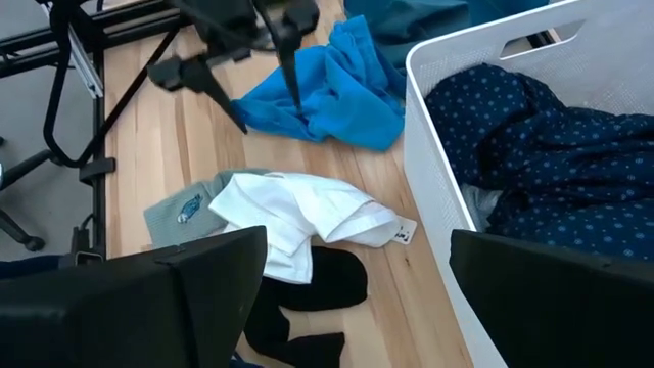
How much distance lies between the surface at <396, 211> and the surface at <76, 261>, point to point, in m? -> 0.437 metres
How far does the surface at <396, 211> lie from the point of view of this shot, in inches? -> 18.4 inches
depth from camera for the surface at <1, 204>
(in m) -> 1.572 metres
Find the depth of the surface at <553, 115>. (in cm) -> 31.2 centimetres
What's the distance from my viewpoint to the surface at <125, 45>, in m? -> 0.641 metres
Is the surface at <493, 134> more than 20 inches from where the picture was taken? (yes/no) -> No
